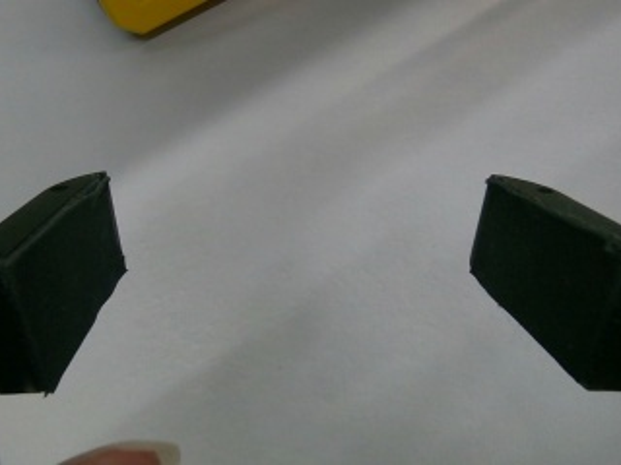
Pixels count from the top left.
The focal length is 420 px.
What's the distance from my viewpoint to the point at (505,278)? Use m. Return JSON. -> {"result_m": 0.094}
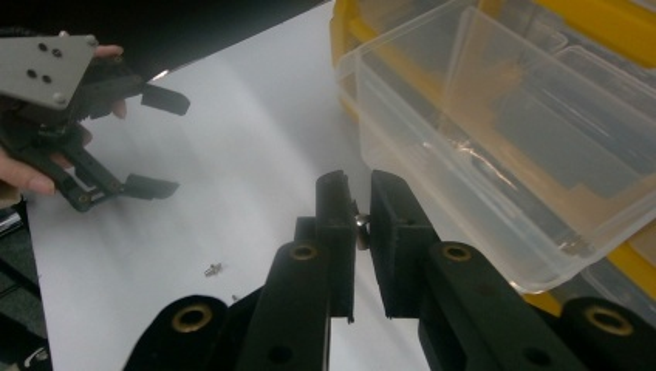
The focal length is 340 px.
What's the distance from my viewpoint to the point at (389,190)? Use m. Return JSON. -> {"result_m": 0.092}
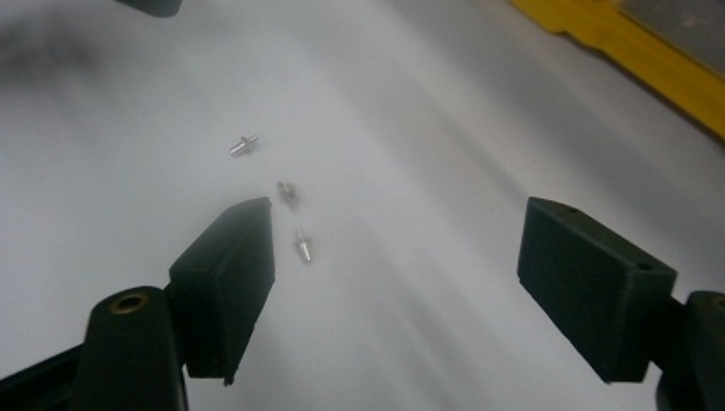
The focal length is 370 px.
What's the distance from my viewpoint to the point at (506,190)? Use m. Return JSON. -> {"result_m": 0.189}
